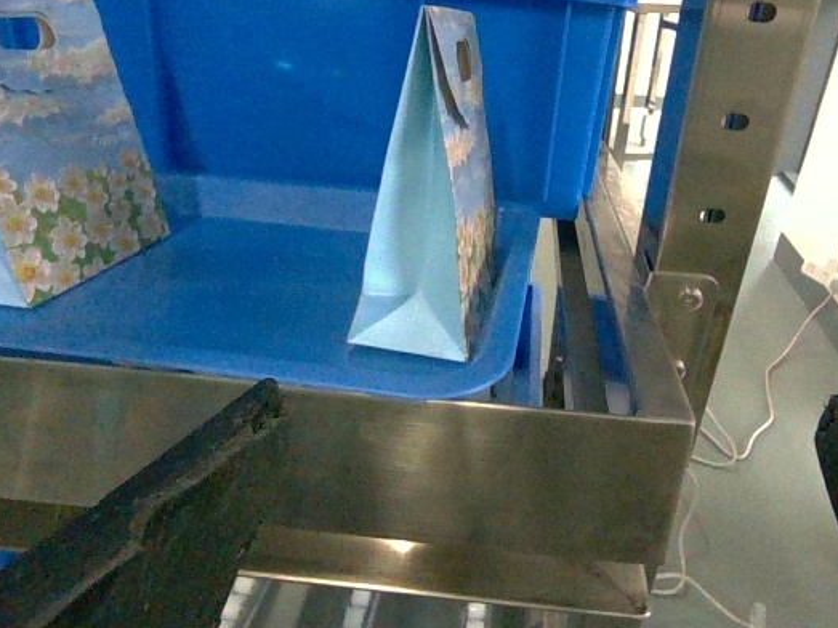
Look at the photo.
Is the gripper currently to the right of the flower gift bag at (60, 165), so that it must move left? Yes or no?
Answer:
yes
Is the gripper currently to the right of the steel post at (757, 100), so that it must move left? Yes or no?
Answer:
no
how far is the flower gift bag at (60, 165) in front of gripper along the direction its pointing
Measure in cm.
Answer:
approx. 24.1 cm
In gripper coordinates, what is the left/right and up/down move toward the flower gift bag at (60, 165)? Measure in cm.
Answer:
24.7 cm left, 6.1 cm down
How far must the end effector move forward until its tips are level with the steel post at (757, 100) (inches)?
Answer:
approx. 8.6 in
